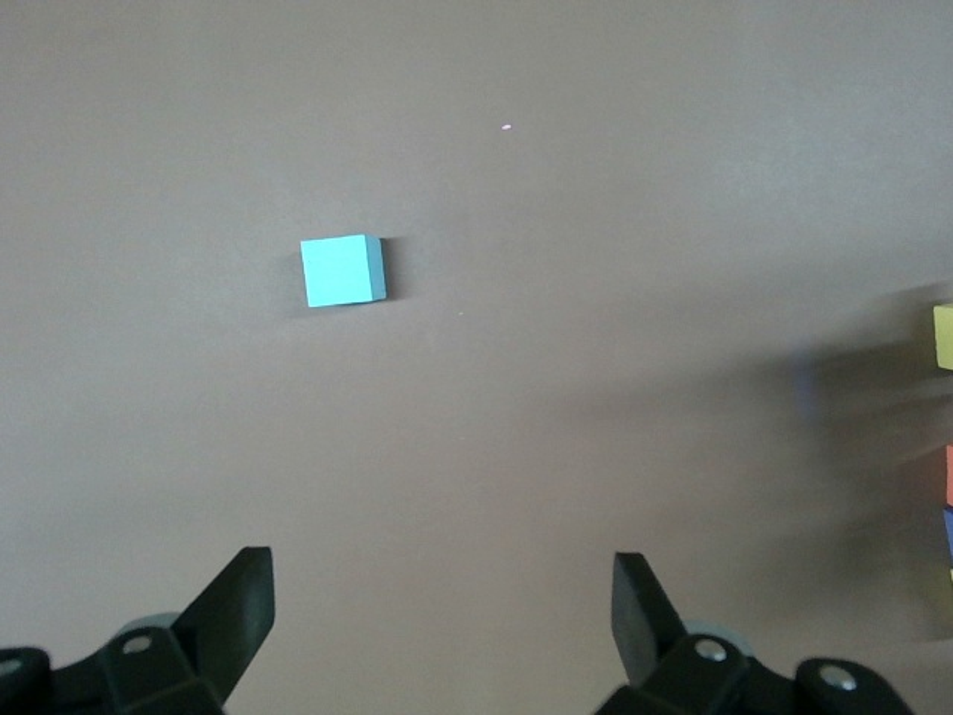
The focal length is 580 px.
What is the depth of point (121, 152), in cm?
56.8
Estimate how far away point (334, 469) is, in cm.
60.4
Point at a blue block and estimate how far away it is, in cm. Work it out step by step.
Location: (346, 264)
Edges: (340, 236), (347, 303)
Apparent span = √((347 - 340)² + (303 - 236)²) = 67 px
Actual span ≈ 5.9 cm
Distance from the camera = focal length × actual span / apparent span = 580 × 5.9 / 67 = 51.1 cm
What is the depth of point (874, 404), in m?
0.560
